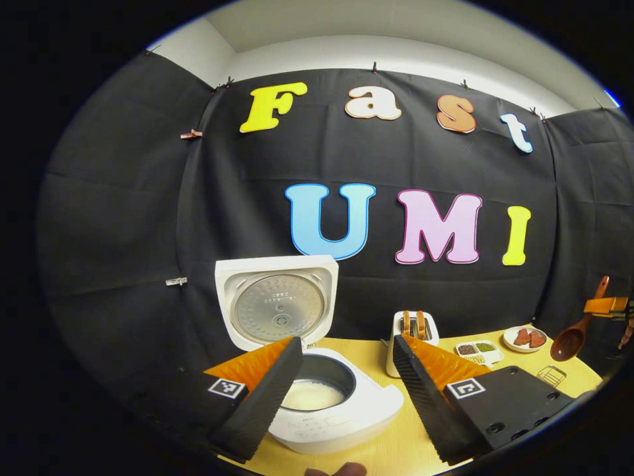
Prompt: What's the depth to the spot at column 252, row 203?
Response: The spot at column 252, row 203 sits about 80.3cm away.

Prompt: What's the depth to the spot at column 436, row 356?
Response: Roughly 9.3cm from the viewpoint.

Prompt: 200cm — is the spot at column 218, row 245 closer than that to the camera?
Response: yes

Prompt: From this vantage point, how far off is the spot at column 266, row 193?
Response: 79.4cm from the camera.

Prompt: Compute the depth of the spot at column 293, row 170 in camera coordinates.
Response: Somewhere near 77.5cm.

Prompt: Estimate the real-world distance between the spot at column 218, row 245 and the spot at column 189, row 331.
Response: The distance is about 51.5cm.

